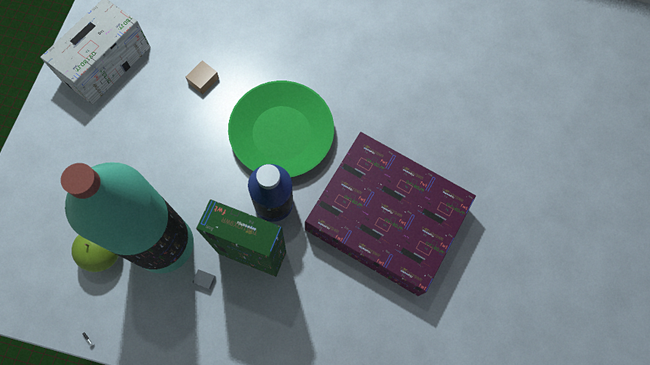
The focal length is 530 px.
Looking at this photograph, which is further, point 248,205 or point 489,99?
point 489,99

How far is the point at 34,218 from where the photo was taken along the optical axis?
0.78m

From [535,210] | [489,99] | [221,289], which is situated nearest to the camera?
[221,289]

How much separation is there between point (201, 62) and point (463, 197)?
462mm

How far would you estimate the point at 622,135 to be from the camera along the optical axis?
0.86m

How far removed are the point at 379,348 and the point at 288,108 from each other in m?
0.39

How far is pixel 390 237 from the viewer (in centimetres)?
73.9

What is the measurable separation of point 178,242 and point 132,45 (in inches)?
13.53

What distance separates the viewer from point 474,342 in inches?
29.71

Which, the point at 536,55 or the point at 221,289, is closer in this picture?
the point at 221,289

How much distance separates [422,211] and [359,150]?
0.420ft

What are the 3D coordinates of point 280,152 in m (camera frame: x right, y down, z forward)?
(-0.070, -0.047, 0.827)

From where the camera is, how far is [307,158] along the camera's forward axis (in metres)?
0.82

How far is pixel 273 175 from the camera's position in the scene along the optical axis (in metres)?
0.68

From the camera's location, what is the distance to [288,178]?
2.345 ft

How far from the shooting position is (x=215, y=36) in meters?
0.89

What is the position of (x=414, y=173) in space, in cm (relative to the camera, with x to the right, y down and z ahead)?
(13.1, -1.3, 76.9)

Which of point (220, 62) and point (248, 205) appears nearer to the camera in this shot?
point (248, 205)

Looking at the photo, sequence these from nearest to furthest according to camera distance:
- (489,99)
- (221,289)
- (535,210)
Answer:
(221,289) < (535,210) < (489,99)

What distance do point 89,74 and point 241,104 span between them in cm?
22.7

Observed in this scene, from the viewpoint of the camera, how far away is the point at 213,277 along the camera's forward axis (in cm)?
75.7

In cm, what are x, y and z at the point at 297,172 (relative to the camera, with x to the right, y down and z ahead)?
(-4.2, -1.5, 79.8)

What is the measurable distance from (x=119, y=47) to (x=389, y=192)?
46.6 centimetres
